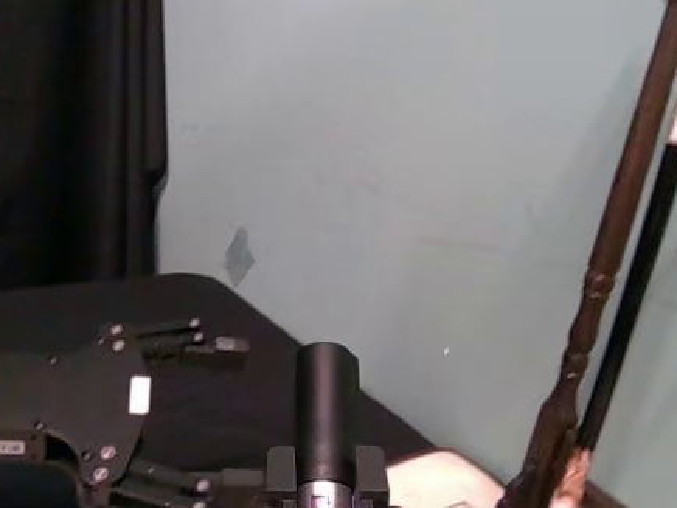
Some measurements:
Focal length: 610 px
What is the true 3D distance from the spot at pixel (x=538, y=306) to the spot at pixel (x=28, y=11)? Round it.

29 in

the depth at the marker at (x=328, y=421)? Round it.

6 in

How far off is the spot at pixel (x=435, y=243) from whoever took this picture? Round it.

20 in

how far away is the spot at pixel (x=567, y=350) from the camera in this shot
Round it.

12 in

